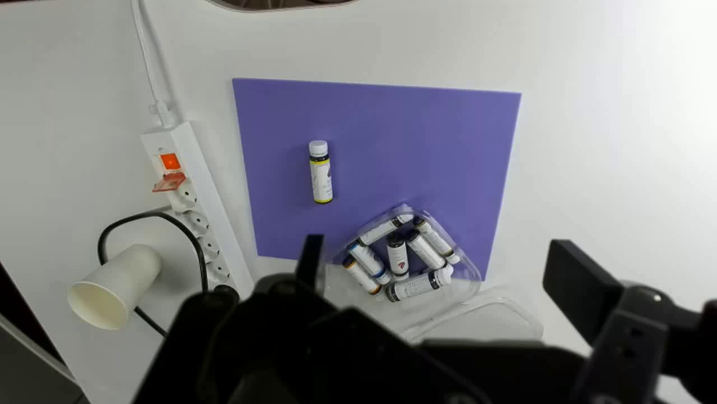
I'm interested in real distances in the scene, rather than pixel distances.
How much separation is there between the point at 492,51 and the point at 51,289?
2.685ft

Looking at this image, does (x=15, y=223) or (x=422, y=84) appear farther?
(x=15, y=223)

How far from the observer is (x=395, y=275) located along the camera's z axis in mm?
553

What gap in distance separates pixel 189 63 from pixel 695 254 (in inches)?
25.59

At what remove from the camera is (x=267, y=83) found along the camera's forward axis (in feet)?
1.564

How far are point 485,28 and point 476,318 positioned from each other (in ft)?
1.299

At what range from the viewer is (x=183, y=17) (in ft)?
1.493

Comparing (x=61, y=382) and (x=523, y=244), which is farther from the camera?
(x=61, y=382)

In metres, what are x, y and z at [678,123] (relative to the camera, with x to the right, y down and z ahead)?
(0.332, -0.084, 0.431)

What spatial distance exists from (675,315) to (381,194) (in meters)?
0.419

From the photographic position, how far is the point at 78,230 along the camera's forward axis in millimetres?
651

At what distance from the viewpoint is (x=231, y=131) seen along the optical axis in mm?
516

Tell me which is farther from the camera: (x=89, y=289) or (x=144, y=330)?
(x=144, y=330)

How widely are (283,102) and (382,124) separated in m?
0.120

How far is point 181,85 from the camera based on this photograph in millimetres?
496

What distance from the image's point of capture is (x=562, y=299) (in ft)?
0.484

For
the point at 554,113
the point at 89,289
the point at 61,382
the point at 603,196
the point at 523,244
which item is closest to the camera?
the point at 554,113

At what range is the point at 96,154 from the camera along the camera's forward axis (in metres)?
0.570

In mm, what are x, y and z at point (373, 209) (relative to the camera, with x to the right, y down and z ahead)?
(16, 6, 537)

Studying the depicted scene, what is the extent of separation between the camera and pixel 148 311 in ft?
2.372

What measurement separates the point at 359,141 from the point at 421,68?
0.111 meters

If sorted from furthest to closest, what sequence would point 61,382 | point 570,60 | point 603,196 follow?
point 61,382
point 603,196
point 570,60

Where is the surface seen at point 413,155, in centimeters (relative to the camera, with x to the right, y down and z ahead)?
(6.2, -5.8, 49.2)
